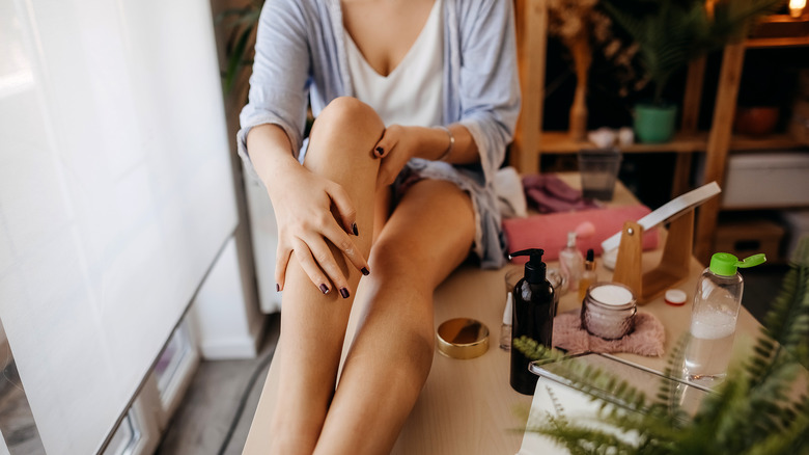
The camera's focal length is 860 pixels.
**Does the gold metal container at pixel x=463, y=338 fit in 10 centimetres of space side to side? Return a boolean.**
True

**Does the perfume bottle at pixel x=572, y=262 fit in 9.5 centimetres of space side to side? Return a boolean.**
True

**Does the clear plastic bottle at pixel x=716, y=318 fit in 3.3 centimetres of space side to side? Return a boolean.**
False

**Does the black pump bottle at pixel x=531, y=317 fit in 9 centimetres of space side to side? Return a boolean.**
True

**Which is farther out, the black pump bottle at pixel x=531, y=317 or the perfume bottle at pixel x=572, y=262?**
The perfume bottle

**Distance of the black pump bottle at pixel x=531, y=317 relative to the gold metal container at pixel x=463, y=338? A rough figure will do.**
About 7 inches

